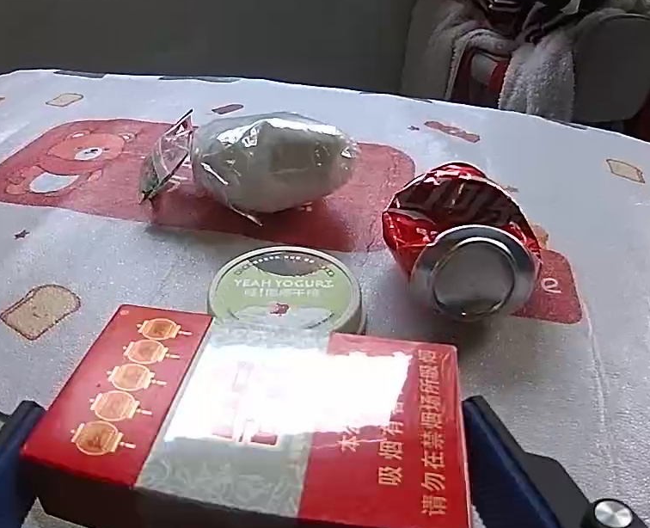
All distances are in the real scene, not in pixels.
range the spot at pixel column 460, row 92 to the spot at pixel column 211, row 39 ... 618 mm
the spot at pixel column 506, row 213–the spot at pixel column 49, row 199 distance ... 341 mm
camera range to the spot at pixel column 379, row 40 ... 1308 mm
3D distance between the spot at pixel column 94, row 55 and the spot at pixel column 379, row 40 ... 738 mm
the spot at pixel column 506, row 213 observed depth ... 317 mm
